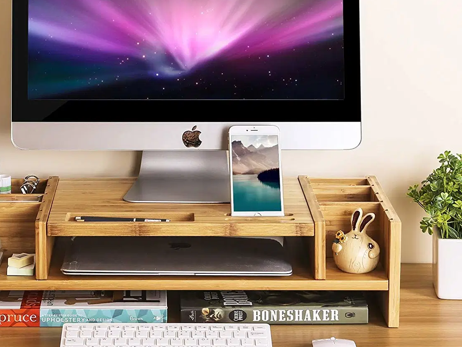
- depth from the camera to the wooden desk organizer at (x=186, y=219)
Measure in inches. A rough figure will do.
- Roughly 63in.
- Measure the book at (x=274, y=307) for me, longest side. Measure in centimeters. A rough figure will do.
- I'd guess 26cm.
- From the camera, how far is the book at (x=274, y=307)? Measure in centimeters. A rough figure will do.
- I'd estimate 157cm.
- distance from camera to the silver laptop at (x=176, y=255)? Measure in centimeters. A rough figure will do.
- The depth is 162cm.
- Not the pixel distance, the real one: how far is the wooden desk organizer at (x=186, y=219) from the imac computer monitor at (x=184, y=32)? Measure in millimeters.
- That's roughly 282mm.
